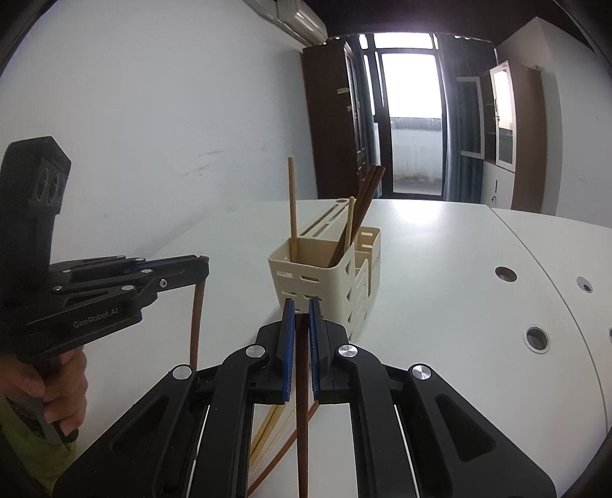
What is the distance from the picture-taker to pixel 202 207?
3.248ft

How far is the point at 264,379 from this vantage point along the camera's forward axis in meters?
0.066

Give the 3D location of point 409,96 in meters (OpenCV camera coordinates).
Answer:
(1.349, -2.001, 2.354)

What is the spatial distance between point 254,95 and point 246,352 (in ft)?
5.085

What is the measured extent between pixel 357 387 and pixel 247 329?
316 millimetres

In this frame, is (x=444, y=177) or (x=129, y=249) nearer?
(x=129, y=249)

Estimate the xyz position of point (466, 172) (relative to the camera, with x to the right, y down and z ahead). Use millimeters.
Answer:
(2010, -979, 2318)

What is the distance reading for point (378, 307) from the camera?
354 millimetres

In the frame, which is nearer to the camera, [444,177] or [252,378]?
[252,378]

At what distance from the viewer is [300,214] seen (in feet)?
2.582

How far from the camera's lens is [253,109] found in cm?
124.0

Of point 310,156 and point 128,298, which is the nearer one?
point 128,298

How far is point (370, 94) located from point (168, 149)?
275.6cm

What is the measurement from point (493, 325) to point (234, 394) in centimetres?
38.0

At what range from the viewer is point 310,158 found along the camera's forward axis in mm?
2124

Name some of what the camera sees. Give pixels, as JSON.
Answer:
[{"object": "dark chopstick", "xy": [302, 414]}]

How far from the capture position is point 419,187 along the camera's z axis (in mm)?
2941

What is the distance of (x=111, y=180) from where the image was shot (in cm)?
55.4
